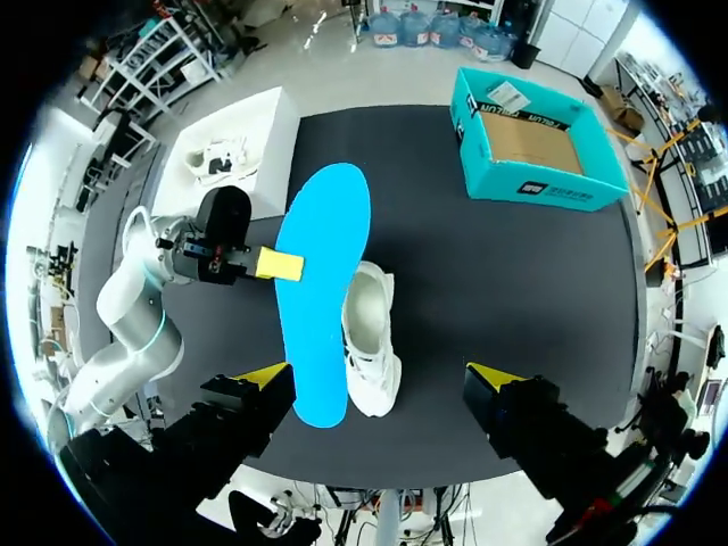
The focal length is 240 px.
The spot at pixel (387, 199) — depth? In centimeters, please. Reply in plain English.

Seen from the camera, the spot at pixel (387, 199) lies at a depth of 48.6 centimeters.

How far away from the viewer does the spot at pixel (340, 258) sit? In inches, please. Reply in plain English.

The spot at pixel (340, 258) lies at roughly 8.0 inches from the camera.

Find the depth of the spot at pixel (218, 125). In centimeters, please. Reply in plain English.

The spot at pixel (218, 125) is at a depth of 43.9 centimeters.

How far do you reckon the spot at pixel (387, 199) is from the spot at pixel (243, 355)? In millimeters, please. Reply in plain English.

In the real scene, the spot at pixel (387, 199) and the spot at pixel (243, 355) are separated by 485 millimeters, point to point.

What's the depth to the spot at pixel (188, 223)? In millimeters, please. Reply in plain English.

The spot at pixel (188, 223) lies at roughly 203 millimeters from the camera.

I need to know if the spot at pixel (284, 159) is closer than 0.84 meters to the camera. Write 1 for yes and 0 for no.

1

